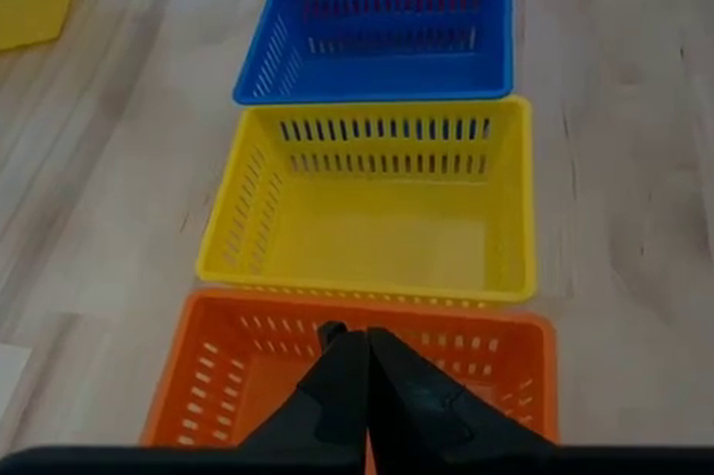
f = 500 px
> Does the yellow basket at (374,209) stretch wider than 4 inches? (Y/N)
Y
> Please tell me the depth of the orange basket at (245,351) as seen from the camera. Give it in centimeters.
Somewhere near 26.3 centimeters.
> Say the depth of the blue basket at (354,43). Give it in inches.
Estimated at 14.1 inches.
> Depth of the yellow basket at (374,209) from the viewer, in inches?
Depth: 12.0 inches.
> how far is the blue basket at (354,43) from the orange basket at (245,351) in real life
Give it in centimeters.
It comes to 23.5 centimeters.
